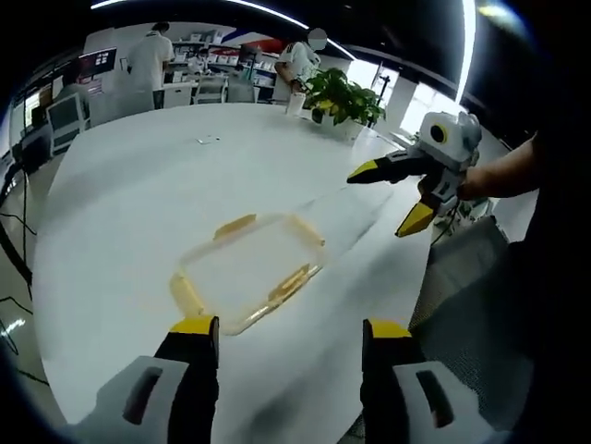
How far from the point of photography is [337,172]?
51.0 cm

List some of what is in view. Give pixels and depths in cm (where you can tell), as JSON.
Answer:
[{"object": "white table", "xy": [120, 194]}, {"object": "clear container", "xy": [247, 271]}, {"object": "lid", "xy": [346, 219], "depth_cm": 35.6}, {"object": "potted plant", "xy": [343, 100], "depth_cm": 68.4}]

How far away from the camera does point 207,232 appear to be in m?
0.246

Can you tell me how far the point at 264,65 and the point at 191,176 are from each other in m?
5.554

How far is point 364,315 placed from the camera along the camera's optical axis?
21.7 centimetres

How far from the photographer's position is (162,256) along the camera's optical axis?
0.652ft

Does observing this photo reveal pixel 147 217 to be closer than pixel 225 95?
Yes

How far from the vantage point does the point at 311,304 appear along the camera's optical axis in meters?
0.213

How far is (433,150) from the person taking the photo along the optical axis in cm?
19.7

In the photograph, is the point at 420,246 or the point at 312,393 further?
the point at 420,246

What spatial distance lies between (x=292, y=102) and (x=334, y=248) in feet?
3.253

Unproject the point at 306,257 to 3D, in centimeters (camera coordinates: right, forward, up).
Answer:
(1.7, 26.3, -3.9)

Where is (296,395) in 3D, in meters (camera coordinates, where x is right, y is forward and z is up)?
(0.003, 0.134, -0.155)

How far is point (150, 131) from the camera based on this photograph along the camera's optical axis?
0.449m

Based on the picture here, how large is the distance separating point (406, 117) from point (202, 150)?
6.127 meters

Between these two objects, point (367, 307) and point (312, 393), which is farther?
point (367, 307)

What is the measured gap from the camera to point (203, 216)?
26.4 cm

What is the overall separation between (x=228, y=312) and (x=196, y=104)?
3362 millimetres
